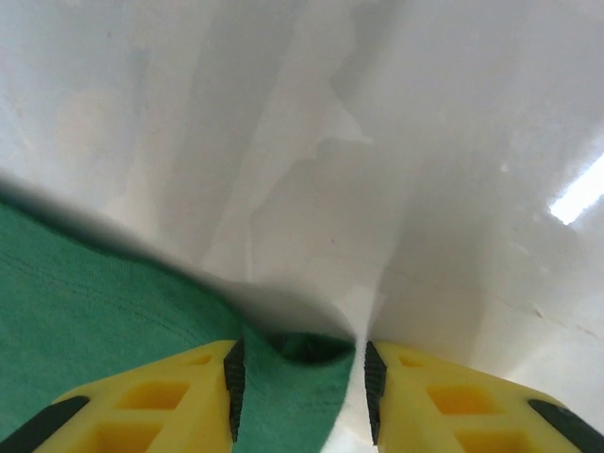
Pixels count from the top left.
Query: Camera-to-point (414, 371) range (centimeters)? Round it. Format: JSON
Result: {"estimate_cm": 7}
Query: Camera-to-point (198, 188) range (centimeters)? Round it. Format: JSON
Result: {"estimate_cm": 9}
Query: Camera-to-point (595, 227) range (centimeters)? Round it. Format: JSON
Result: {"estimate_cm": 7}
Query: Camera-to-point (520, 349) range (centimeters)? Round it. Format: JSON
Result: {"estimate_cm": 8}
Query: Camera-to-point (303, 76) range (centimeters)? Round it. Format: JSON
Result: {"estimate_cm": 7}
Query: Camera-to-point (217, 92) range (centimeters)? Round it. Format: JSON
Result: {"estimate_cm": 8}
